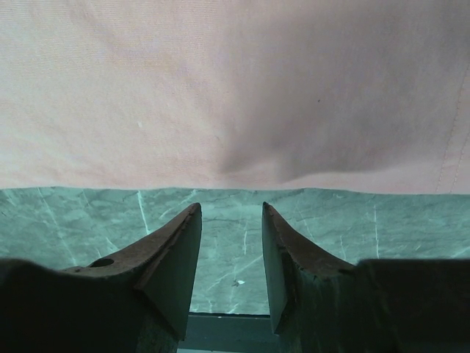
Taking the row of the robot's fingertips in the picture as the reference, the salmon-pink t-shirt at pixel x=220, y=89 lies above it.
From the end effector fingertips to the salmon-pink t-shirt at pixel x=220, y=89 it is 6.0 centimeters.
